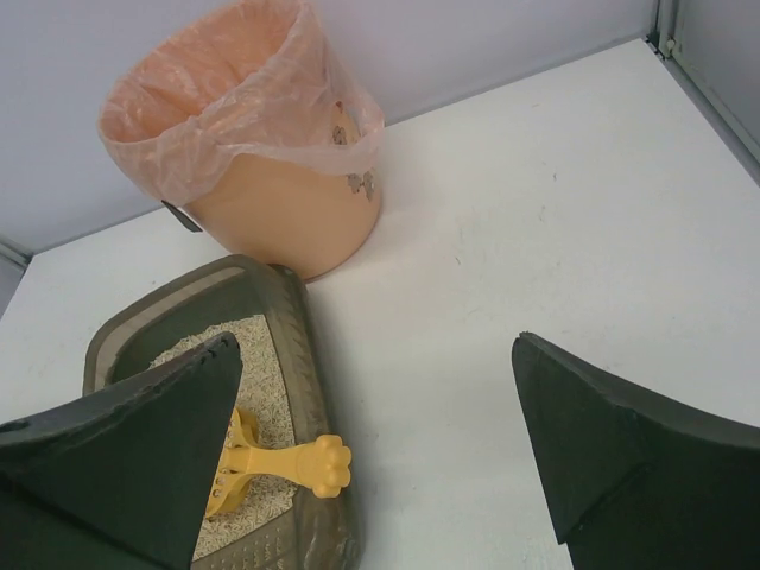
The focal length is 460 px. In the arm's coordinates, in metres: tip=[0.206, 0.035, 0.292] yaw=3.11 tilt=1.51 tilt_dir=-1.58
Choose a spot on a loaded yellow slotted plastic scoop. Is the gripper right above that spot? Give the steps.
Loaded yellow slotted plastic scoop: at (315, 466)
Going straight down, the gripper lands at: (505, 505)
Error right in the image ≈ -0.109 m
Error up in the image ≈ 0.012 m
Image right, in the arm's axes = (cos(yaw), sin(yaw)) = (cos(3.11), sin(3.11)) = (-1.000, 0.032)
Image up, in the arm's axes = (-sin(yaw), cos(yaw)) = (-0.032, -1.000)
Move = error right × image right + error up × image up = -0.109 × (-1.000, 0.032) + 0.012 × (-0.032, -1.000) = (0.109, -0.015) m
Goal = tip + move = (0.206, 0.035) + (0.109, -0.015) = (0.315, 0.020) m
Distance to move = √(0.109² + (-0.015)²) = 0.110 m
Lined up (within 0.02 m)? 0.110 ≥ 0.02, so no
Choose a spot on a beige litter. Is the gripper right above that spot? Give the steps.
Beige litter: at (263, 394)
Going straight down, the gripper lands at: (505, 505)
Error right in the image ≈ -0.232 m
Error up in the image ≈ 0.119 m
Image right, in the arm's axes = (cos(yaw), sin(yaw)) = (cos(3.11), sin(3.11)) = (-1.000, 0.032)
Image up, in the arm's axes = (-sin(yaw), cos(yaw)) = (-0.032, -1.000)
Move = error right × image right + error up × image up = -0.232 × (-1.000, 0.032) + 0.119 × (-0.032, -1.000) = (0.228, -0.126) m
Goal = tip + move = (0.206, 0.035) + (0.228, -0.126) = (0.434, -0.091) m
Distance to move = √(0.228² + (-0.126)²) = 0.260 m
Lined up (within 0.02 m)? 0.260 ≥ 0.02, so no
